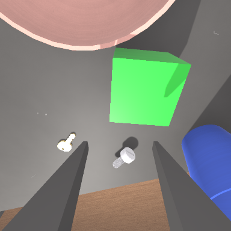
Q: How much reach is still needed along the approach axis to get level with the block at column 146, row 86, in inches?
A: About 1.0 in
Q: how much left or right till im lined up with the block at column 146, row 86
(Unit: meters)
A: 0.019 m right
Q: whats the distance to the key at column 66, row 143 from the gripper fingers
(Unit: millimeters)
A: About 138 mm
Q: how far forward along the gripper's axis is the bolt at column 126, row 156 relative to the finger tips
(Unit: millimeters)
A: About 58 mm
